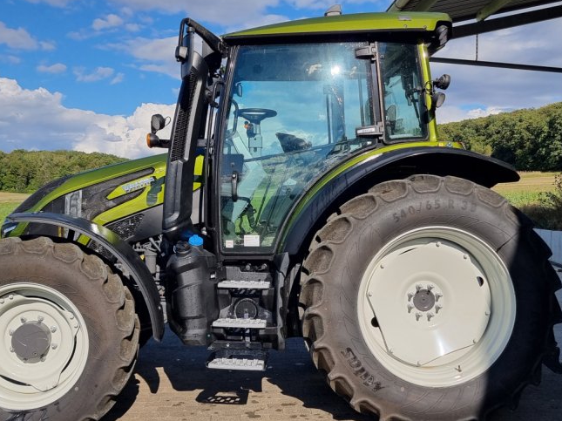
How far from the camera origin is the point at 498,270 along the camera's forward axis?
3.09m

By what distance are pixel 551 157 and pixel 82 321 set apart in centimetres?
3506

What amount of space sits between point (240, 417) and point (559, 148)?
114 feet

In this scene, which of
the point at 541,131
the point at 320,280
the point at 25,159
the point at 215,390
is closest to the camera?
the point at 320,280

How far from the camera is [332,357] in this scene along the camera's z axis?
285 cm

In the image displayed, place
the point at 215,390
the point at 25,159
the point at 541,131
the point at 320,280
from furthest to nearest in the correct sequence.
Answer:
1. the point at 25,159
2. the point at 541,131
3. the point at 215,390
4. the point at 320,280

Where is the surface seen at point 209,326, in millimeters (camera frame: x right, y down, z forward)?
(-419, 678, 3110)

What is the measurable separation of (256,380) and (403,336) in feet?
3.98

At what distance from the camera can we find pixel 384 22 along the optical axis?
10.5 ft

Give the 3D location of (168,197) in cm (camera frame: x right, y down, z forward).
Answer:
(-69, -8, 324)

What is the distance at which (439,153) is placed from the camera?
313 centimetres

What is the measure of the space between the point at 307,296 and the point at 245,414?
85 cm

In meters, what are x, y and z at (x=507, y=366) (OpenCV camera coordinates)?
(1.24, 0.85, 2.97)

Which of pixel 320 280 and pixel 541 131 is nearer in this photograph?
pixel 320 280

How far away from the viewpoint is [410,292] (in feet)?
10.3

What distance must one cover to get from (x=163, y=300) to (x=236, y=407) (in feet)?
2.63

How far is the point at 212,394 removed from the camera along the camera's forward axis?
3.51 m

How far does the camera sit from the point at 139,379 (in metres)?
3.83

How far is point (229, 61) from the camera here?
3.28 m

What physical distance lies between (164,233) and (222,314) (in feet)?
2.00

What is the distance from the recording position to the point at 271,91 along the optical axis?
3294 mm

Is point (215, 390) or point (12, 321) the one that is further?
point (215, 390)
